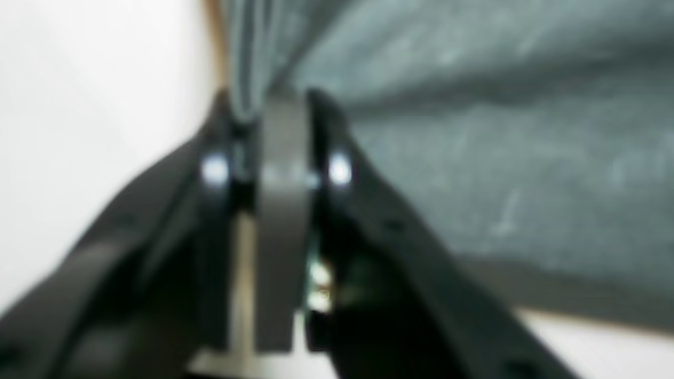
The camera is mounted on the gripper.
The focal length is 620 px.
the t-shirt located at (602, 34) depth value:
143 millimeters.
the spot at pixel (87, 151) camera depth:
166 millimeters.
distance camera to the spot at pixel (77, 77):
161 millimeters.
